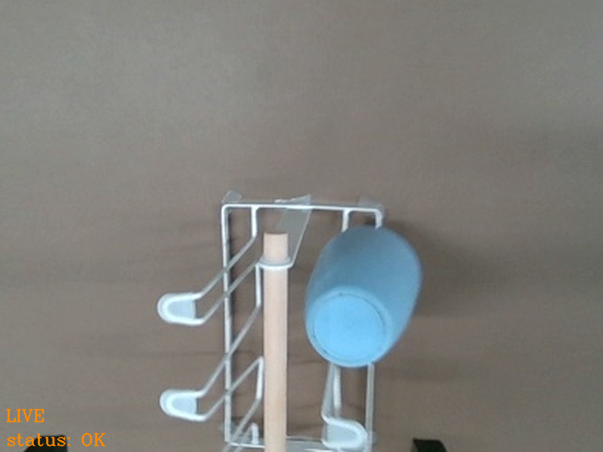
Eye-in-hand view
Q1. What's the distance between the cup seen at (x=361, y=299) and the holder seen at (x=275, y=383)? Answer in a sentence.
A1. The holder seen at (x=275, y=383) lies at a distance from the cup seen at (x=361, y=299) of about 7.2 cm.

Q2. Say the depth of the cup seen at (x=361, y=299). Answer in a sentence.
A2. From where the picture was taken, the cup seen at (x=361, y=299) is about 35.2 cm away.

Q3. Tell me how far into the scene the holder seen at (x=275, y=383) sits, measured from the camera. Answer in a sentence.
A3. Measured from the camera, the holder seen at (x=275, y=383) is 35.4 cm away.

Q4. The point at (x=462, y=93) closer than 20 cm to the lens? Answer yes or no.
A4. No

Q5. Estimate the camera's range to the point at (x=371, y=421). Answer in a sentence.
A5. From the lens, the point at (x=371, y=421) is about 54.6 cm away.

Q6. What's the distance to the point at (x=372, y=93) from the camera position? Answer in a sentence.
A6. The camera is separated from the point at (x=372, y=93) by 48.8 cm.

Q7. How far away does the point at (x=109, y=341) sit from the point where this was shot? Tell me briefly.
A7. The point at (x=109, y=341) sits 55.4 cm from the camera.

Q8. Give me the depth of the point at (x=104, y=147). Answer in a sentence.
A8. Judging by eye, the point at (x=104, y=147) is 51.6 cm from the camera.

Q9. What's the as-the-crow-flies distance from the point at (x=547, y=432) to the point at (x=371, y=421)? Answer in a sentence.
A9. The point at (x=547, y=432) and the point at (x=371, y=421) are 15.6 cm apart.

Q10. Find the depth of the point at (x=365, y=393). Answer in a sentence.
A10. Relative to the camera, the point at (x=365, y=393) sits at a depth of 54.1 cm.

